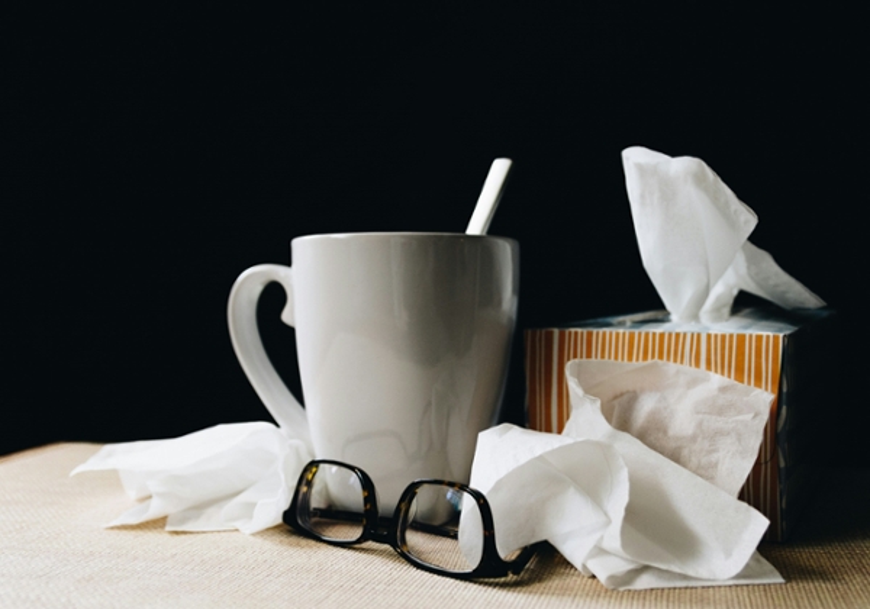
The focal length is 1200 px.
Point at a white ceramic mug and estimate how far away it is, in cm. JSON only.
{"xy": [389, 347], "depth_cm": 51.8}
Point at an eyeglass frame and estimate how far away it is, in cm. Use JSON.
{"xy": [399, 524], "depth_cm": 49.7}
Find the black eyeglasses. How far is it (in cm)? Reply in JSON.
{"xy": [409, 527], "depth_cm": 51.3}
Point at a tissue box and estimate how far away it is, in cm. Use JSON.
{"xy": [725, 354], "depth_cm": 50.4}
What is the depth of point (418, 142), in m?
0.692
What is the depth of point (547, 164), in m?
0.676
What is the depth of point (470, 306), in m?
0.522
